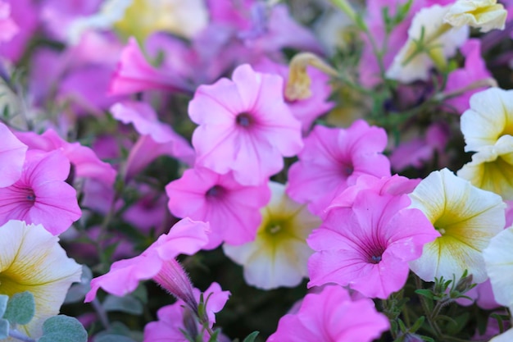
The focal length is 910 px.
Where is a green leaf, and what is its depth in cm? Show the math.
Position in the image: (123, 304)
Endpoints: (103, 302), (142, 307)
Size in the image = sqrt((142 - 103)**2 + (307 - 302)**2) = 39 px
True size ~ 2.4 cm
Depth = focal length * true size / size in the image = 910 * 2.4 / 39 = 56.0 cm
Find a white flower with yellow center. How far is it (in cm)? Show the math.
Position in the image: (456, 225)
Endpoints: (456, 278), (457, 177)
Size in the image = sqrt((457 - 456)**2 + (278 - 177)**2) = 101 px
True size ~ 5.4 cm
Depth = focal length * true size / size in the image = 910 * 5.4 / 101 = 48.7 cm
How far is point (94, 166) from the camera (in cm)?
56.1
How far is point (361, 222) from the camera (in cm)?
49.5
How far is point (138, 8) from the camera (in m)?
0.76
